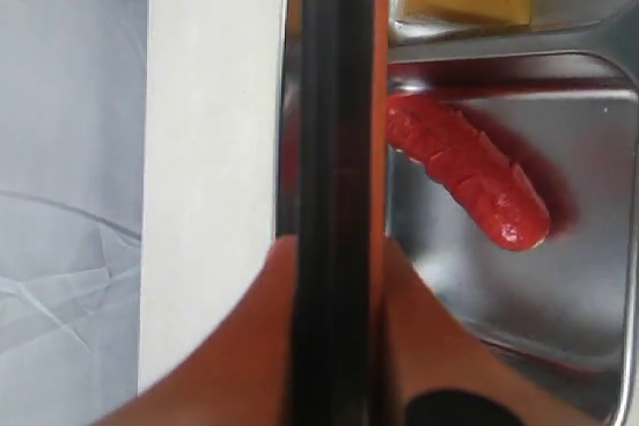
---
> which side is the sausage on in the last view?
right
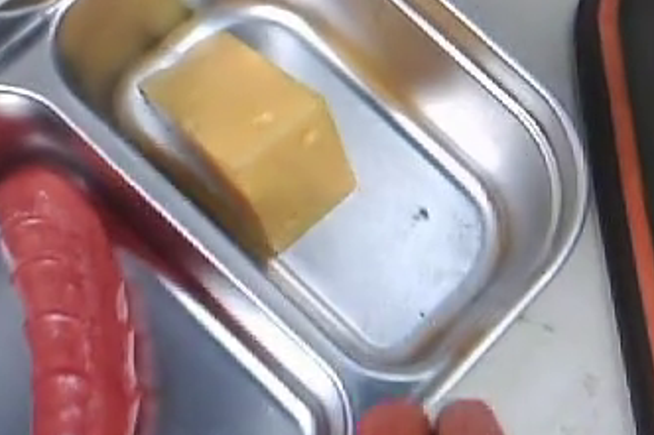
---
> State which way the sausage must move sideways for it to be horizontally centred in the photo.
right
